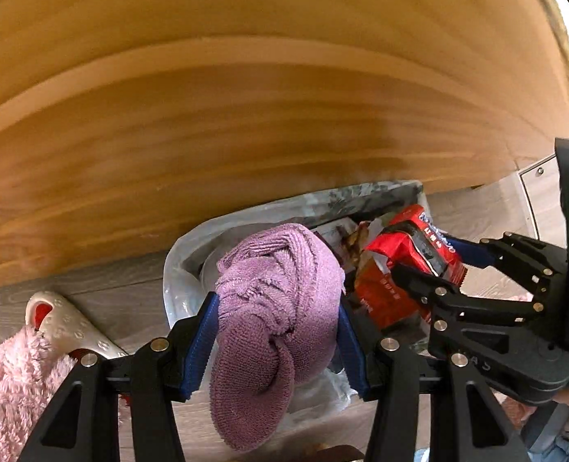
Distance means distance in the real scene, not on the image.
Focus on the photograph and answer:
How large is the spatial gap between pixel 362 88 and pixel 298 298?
9.5cm

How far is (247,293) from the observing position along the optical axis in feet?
0.35

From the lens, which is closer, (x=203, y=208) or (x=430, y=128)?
(x=430, y=128)

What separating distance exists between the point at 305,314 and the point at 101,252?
23.0 cm

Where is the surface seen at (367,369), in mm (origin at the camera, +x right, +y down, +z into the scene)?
(27, 44, 68)

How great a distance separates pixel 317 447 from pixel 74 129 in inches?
19.99

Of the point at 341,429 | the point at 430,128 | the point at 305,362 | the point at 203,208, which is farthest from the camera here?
the point at 341,429

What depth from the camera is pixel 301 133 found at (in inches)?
4.68

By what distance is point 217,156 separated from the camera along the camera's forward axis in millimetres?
119

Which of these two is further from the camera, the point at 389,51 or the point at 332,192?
the point at 332,192

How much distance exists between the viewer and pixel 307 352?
101 millimetres

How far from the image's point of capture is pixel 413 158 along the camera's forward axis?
19.3 centimetres

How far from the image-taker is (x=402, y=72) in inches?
3.28

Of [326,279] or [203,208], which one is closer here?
[326,279]

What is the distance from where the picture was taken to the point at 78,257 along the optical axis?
0.674 ft

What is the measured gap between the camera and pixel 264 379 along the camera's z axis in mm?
91

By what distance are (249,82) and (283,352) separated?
105 millimetres

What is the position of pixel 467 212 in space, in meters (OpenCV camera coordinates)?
(0.518, -0.055, 0.572)

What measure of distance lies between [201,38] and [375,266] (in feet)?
0.78

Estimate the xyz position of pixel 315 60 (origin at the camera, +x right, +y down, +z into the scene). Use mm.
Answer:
(11, -59, 72)

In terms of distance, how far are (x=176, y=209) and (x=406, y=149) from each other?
7.05 inches

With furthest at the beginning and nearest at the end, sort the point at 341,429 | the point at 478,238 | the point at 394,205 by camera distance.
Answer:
the point at 478,238, the point at 341,429, the point at 394,205

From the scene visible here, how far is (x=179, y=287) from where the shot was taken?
0.16m
